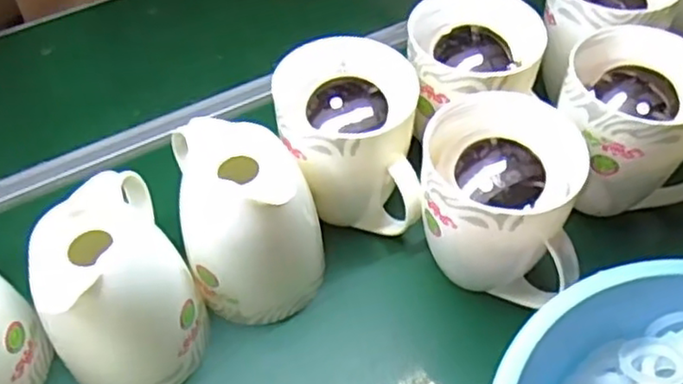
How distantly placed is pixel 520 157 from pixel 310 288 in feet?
0.867

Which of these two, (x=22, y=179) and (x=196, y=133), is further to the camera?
(x=22, y=179)

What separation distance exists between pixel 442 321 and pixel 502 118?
0.230 meters

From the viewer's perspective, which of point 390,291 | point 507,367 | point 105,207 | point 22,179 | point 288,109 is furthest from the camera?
point 22,179

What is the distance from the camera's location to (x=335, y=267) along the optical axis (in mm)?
787

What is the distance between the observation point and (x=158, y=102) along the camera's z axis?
97.6 centimetres

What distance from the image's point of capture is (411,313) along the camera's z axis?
2.444 ft

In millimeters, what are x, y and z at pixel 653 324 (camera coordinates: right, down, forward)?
(293, 125, 632)

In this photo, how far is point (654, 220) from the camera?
0.826m

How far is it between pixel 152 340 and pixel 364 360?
22.1cm

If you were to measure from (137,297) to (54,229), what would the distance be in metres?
0.095

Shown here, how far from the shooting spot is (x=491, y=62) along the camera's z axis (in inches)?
30.86

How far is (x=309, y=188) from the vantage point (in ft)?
2.291

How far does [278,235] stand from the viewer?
65.3cm

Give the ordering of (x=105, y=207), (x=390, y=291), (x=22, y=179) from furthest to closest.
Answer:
(x=22, y=179)
(x=390, y=291)
(x=105, y=207)

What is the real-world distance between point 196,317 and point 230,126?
19.6cm

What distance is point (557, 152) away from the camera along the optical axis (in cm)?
66.3

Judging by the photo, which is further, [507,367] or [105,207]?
[105,207]

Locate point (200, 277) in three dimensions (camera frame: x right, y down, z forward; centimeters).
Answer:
(-14.6, 8.8, 69.6)

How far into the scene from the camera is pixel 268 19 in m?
1.098

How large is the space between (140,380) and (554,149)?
0.467 metres

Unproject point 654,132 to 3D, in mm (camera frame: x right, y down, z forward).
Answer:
(308, -58, 661)
